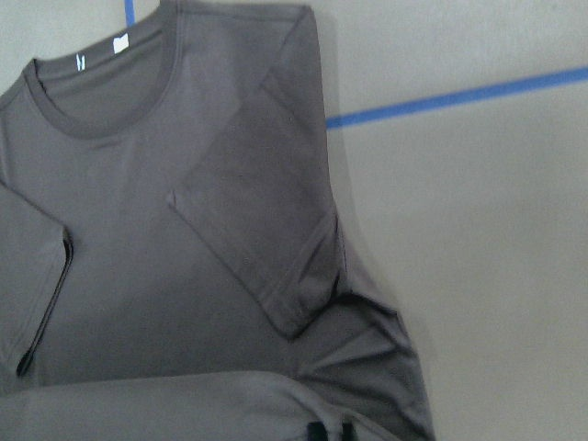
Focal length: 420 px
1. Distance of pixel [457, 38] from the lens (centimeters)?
Around 32.6 cm.
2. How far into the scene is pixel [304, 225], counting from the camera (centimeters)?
Somewhere near 35.9 cm.
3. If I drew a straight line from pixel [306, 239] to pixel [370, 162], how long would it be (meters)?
I'd say 0.083 m.
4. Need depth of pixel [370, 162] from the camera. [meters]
Pixel [370, 162] sits about 0.344 m away.
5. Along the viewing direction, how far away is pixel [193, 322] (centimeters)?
Roughly 38.8 cm from the viewpoint.
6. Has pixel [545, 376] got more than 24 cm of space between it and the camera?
Yep
